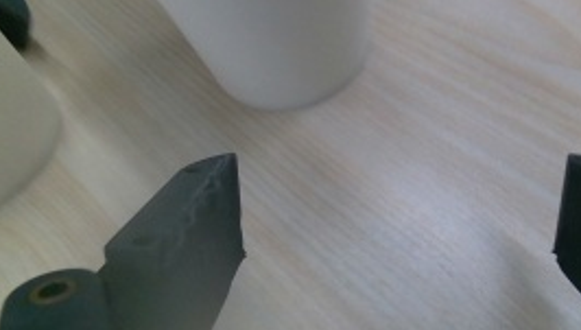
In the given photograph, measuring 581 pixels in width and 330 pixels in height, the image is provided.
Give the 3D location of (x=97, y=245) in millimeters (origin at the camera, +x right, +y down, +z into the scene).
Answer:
(-54, 23, 143)

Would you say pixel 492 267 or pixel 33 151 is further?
pixel 33 151

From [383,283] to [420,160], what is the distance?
37 mm

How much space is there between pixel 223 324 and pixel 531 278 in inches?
3.14

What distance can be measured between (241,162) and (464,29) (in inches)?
3.39

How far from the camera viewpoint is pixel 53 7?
0.631ft

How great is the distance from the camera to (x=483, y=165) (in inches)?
5.15

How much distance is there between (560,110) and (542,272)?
5.1 centimetres

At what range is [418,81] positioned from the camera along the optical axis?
0.15m

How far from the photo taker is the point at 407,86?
14.8 cm

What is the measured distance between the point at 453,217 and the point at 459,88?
43 millimetres

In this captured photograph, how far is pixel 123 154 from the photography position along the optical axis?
0.16 metres

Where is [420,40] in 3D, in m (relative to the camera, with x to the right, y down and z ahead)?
(0.044, -0.042, 0.155)

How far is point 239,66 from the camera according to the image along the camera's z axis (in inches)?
5.34

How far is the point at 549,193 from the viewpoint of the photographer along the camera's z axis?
0.12 metres

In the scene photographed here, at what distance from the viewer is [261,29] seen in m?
0.12

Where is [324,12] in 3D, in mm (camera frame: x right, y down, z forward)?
(9, -39, 121)

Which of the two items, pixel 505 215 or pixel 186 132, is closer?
pixel 505 215

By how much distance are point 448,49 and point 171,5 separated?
87mm

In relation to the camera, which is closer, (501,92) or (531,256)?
(531,256)

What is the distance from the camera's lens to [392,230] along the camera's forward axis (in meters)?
0.13
